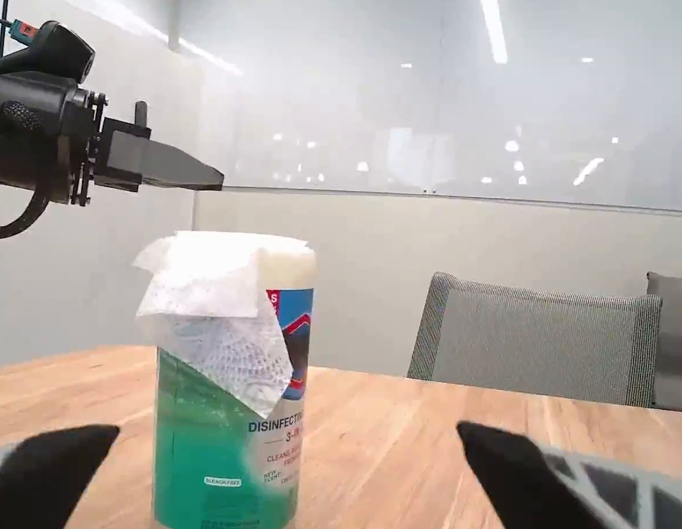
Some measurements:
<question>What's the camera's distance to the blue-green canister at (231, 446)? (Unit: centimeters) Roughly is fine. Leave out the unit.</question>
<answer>34</answer>
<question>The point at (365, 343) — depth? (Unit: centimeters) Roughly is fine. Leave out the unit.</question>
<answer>281</answer>
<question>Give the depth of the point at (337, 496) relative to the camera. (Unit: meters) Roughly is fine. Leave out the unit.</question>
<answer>0.47</answer>
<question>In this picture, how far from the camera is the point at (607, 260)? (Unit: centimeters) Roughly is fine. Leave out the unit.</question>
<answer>247</answer>
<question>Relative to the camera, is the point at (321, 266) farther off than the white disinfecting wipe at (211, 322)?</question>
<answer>yep</answer>
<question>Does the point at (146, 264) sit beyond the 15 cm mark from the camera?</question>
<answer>yep</answer>
